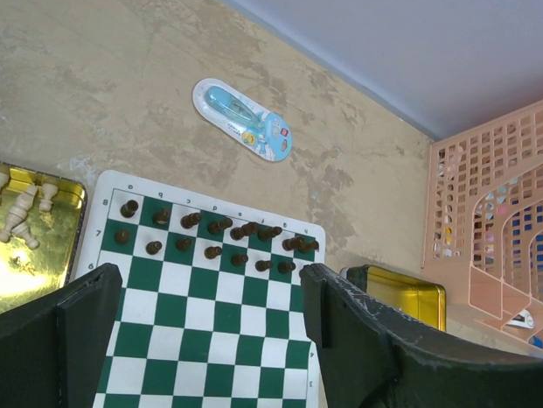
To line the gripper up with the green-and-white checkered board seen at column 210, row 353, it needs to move 1 inch to the left.
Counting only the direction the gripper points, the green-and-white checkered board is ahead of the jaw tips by 4 inches.
